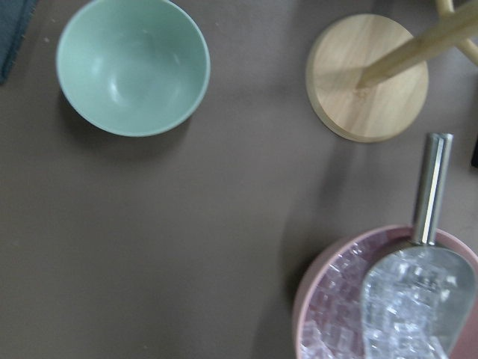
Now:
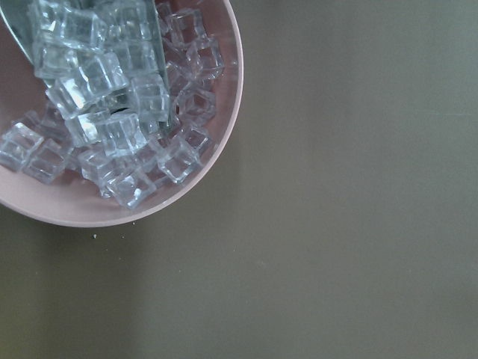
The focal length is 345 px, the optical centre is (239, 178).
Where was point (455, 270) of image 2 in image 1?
out of view
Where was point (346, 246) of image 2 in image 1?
out of view
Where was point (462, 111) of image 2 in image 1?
out of view
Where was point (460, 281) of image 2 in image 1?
out of view
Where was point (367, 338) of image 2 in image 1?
out of view
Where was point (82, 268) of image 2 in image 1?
out of view
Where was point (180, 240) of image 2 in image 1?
out of view
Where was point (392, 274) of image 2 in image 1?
out of view
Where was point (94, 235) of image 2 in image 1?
out of view
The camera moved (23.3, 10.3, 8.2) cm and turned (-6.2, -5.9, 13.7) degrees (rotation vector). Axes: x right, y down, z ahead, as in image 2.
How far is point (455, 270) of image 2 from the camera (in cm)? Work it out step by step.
Same point in image 1: out of view, so can't triangulate
Estimated depth ≈ 33.9 cm
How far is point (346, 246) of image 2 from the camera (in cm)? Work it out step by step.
Same point in image 1: out of view, so can't triangulate
Estimated depth ≈ 33.2 cm
